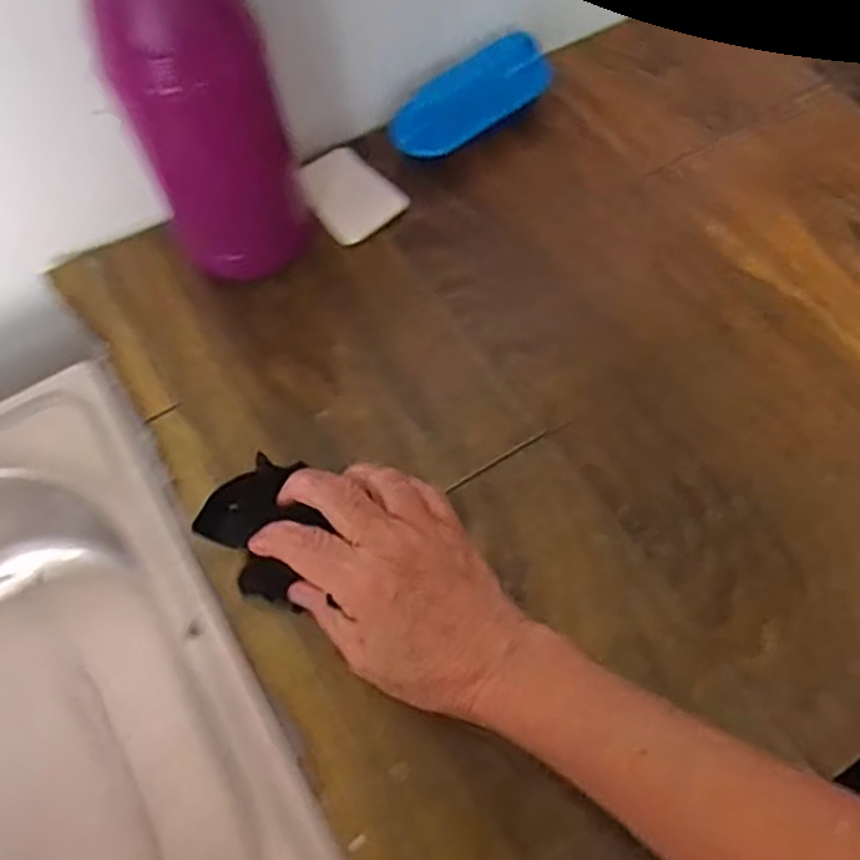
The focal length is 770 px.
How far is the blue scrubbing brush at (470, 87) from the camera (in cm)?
54.5
